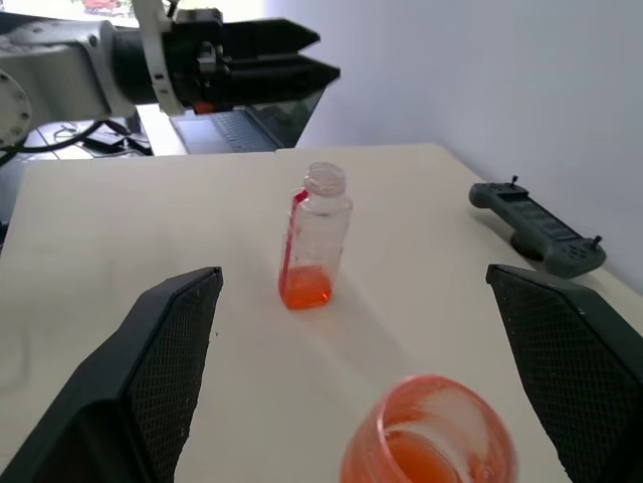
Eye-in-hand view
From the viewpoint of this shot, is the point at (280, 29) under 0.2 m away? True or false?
False.
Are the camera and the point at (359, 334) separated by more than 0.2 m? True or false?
True.
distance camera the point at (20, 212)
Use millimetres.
487
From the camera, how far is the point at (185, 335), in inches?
3.0
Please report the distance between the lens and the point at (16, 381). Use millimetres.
314
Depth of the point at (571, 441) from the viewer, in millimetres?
70
